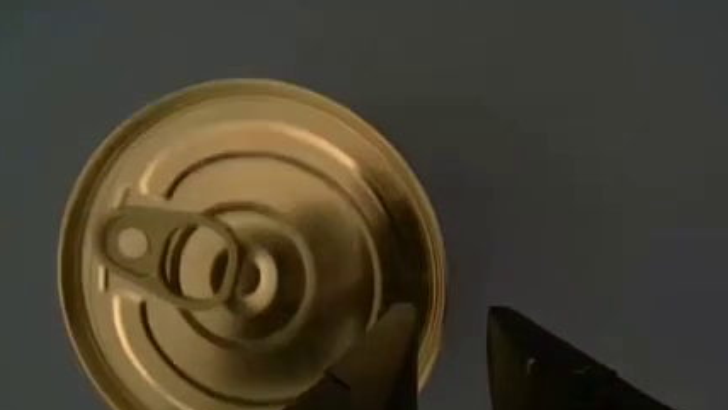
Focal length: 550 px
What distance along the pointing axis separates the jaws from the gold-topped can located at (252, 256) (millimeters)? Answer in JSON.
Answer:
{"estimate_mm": 16}
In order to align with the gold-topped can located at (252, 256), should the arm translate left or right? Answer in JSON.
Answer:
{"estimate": "left"}
